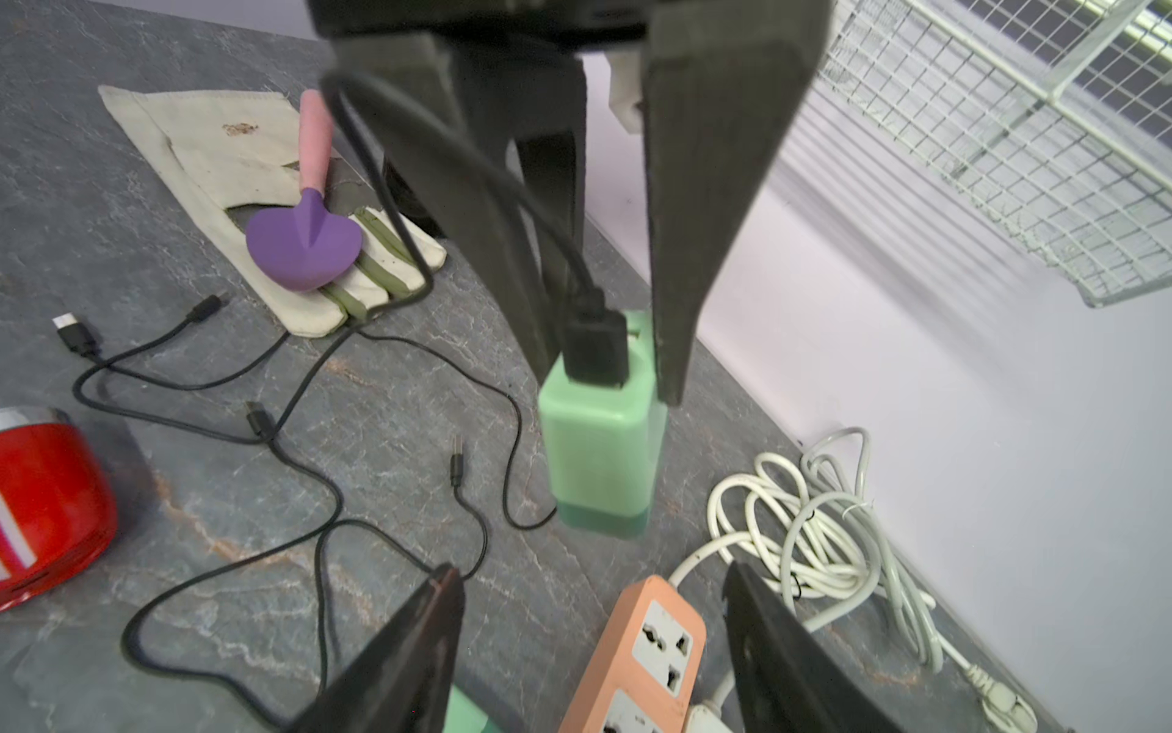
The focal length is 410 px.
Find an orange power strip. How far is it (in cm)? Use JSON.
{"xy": [632, 696], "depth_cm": 21.6}
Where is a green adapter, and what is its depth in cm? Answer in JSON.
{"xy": [604, 426], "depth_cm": 8.6}
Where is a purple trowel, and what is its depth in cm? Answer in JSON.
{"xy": [303, 242], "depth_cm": 30.3}
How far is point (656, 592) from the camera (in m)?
0.255
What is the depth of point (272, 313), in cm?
27.6
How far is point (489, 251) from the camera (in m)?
0.080
